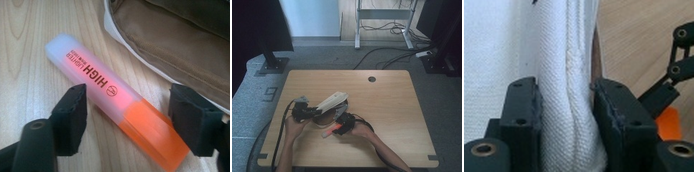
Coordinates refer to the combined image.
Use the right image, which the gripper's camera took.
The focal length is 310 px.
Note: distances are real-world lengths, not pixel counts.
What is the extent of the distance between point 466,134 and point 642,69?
148 millimetres

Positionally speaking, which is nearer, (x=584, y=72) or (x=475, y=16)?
(x=584, y=72)

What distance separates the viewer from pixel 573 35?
0.389 ft

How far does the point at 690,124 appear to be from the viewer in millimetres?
236

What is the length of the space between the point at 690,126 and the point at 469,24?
0.577 feet

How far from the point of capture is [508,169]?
67 mm

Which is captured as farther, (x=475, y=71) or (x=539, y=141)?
(x=475, y=71)

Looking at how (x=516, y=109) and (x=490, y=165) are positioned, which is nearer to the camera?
(x=490, y=165)

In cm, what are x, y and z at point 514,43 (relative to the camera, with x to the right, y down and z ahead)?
(-4.5, -2.9, 20.8)

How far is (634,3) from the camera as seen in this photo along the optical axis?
300 mm

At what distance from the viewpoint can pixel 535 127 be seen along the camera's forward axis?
83mm

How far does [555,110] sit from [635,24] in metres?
0.203

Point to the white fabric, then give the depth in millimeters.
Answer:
(487, 59), 197 millimeters

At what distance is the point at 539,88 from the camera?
109 millimetres

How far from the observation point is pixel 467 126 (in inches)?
6.66

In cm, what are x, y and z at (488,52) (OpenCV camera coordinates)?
(-6.0, -2.2, 20.1)

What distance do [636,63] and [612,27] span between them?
0.040 metres

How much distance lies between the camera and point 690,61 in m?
0.188
